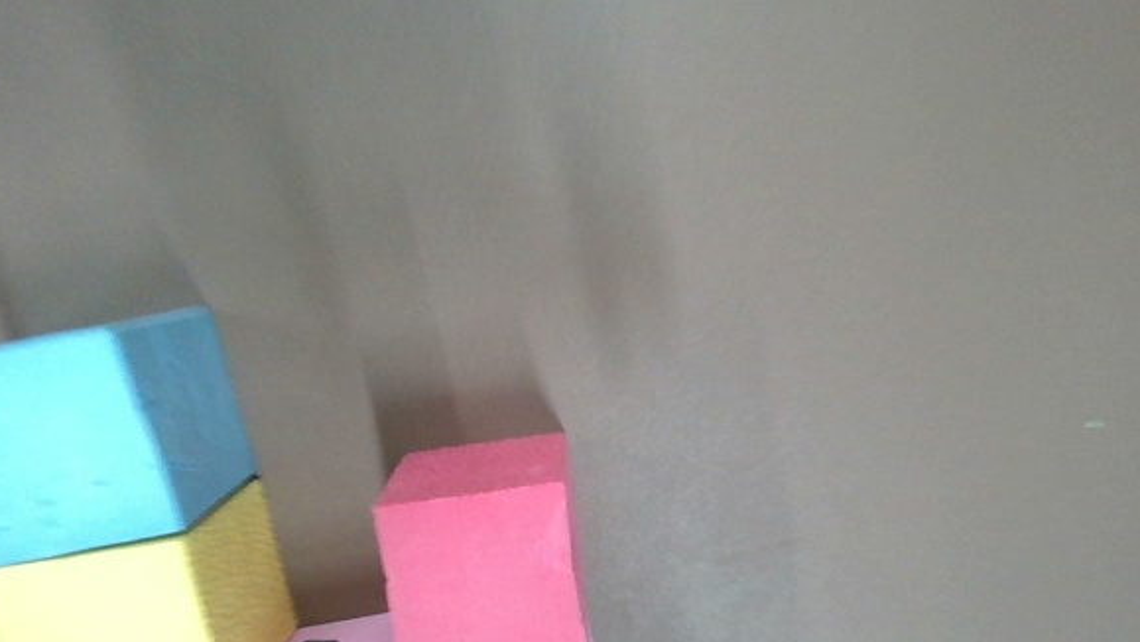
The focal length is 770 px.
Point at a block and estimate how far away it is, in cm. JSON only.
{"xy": [111, 432], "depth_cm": 22.0}
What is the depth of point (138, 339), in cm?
22.3
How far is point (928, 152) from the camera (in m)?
0.27
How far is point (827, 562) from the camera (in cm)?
29.8
